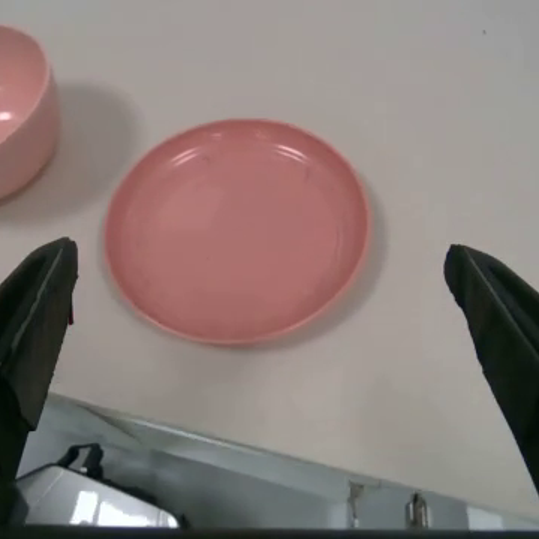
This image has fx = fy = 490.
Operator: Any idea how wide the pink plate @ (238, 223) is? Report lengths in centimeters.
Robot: 18.2 cm
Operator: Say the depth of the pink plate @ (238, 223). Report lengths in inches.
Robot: 14.4 in
